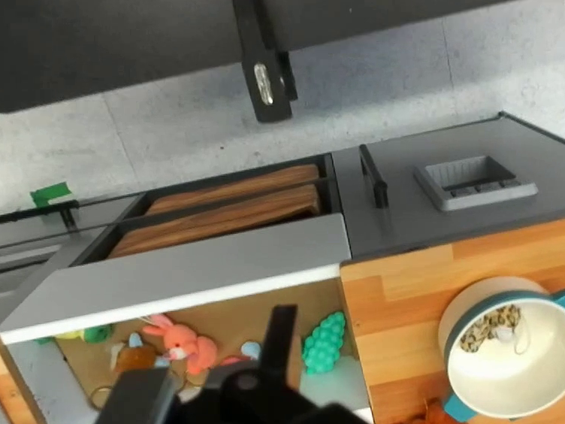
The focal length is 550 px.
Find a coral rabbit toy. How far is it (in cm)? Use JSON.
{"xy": [188, 345], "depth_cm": 59.6}
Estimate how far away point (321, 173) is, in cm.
90.5
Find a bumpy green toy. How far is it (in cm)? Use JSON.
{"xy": [322, 345], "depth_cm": 62.1}
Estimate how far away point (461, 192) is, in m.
0.57
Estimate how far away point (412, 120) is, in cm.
97.3
